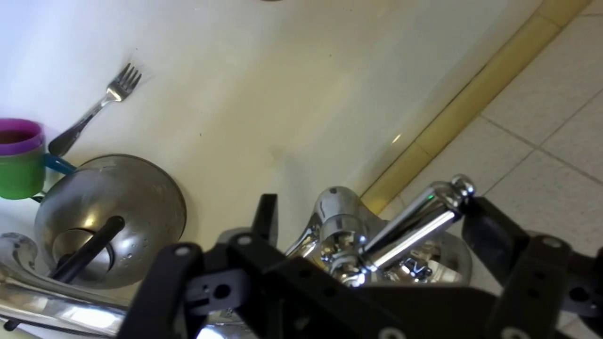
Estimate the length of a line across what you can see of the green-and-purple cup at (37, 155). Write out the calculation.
Real size ≈ 10.5 cm
Endpoints: (37, 124), (37, 193)
Size in the image = 193 − 124 = 69 px
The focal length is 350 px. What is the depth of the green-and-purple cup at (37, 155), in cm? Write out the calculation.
Distance = focal length × real size ÷ size in the image = 350 × 10.5 ÷ 69 = 53.3 cm
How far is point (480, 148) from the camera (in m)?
0.297
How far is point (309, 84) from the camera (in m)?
0.489
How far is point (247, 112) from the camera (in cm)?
50.8
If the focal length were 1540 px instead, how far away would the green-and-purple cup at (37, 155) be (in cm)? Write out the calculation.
Distance = focal length × real size ÷ size in the image = 1540 × 10.5 ÷ 69 = 234.3 cm
